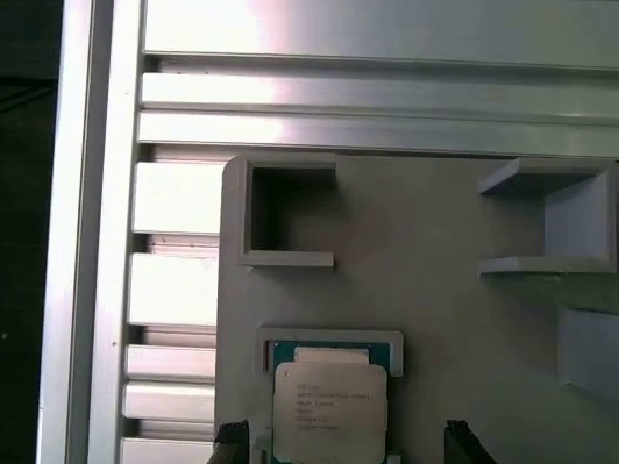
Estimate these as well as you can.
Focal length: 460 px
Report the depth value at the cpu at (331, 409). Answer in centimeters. The cpu at (331, 409) sits about 17.0 centimeters away.
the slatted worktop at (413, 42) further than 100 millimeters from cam Yes
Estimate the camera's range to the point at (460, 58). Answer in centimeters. Close to 20.4 centimeters.
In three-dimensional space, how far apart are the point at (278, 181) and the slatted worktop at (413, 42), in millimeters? 90 millimeters
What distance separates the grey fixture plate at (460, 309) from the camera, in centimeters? Approximately 18.8 centimeters.
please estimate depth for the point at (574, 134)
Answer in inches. Roughly 7.9 inches from the viewpoint.
